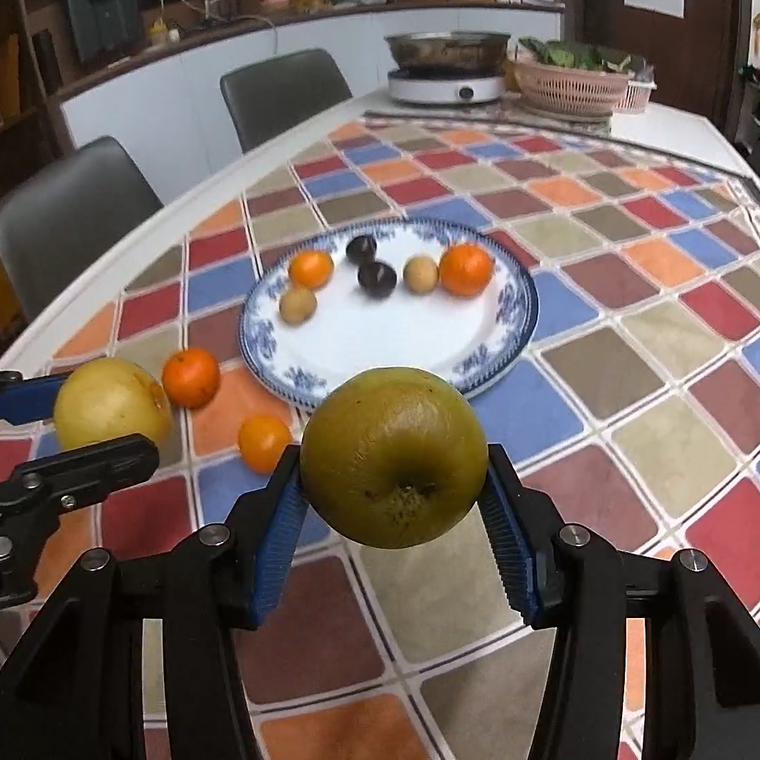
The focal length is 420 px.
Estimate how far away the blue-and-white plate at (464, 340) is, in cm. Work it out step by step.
Physical span ~ 21.4 cm
Opposite edges: (240, 323), (537, 297)
Span in the image = sqrt((537 - 240)**2 + (323 - 297)**2) = 298 px
Distance from the camera = focal length * physical span / span in the image = 420 * 21.4 / 298 = 30.2 cm
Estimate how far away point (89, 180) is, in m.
0.675
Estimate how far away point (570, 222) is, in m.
0.384
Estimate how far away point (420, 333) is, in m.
0.286
